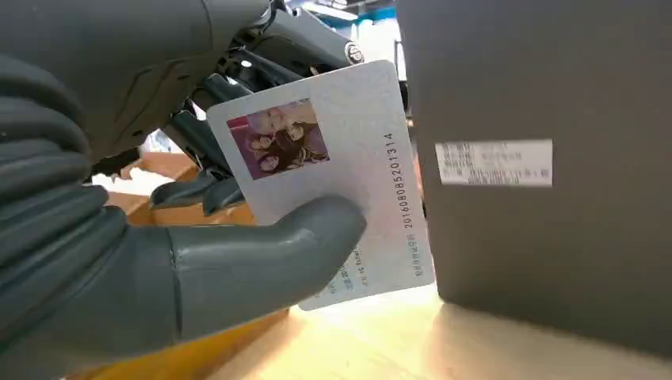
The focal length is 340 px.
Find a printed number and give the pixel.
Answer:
[398,181]

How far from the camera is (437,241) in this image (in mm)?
267

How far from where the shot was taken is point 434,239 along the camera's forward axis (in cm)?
26.8

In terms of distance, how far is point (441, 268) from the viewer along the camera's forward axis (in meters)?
0.282
